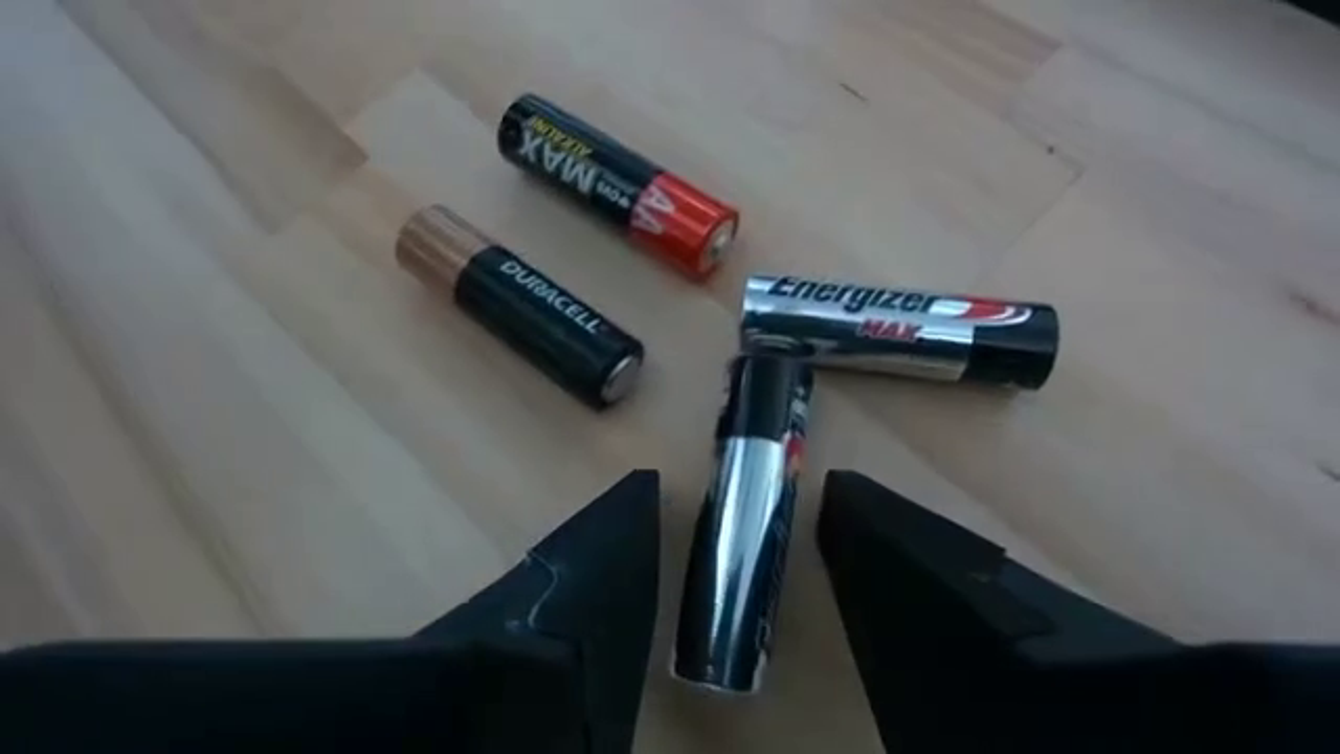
On screen, is the sharp battery at (x=742, y=533) positioned down or up compared with the small black-and-copper cylindrical battery at (x=547, y=323)?
[A] up [B] down
[B] down
Is the small black-and-copper cylindrical battery at (x=547, y=323) narrow enough to fit between gripper fingers opened all the way to 0.024 metres?
[A] Yes [B] No
[A] Yes
Quick one: the sharp battery at (x=742, y=533) narrower than 0.032 metres?
[A] No [B] Yes
[B] Yes
